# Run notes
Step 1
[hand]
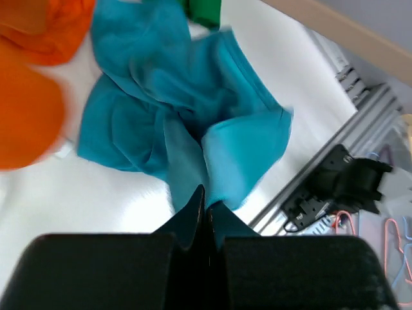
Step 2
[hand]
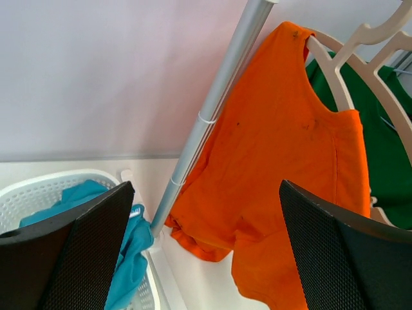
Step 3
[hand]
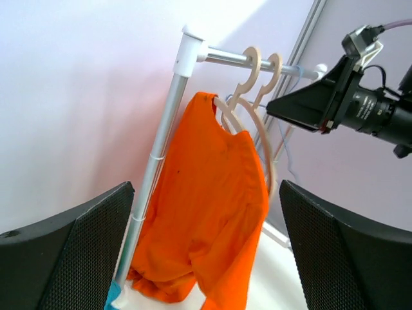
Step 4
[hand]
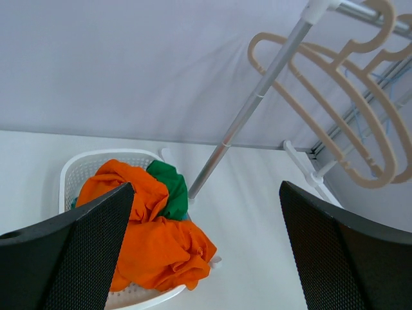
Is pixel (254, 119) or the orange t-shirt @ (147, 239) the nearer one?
The orange t-shirt @ (147, 239).

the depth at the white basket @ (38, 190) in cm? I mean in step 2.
Approx. 49.6 cm.

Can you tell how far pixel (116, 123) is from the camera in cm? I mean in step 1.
Approx. 39.6 cm.

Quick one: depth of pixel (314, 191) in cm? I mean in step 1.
Approx. 50.2 cm.

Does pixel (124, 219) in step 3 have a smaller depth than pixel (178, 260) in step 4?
Yes.

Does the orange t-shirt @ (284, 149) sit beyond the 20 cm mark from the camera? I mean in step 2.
Yes.

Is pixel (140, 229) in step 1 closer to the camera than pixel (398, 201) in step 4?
Yes.

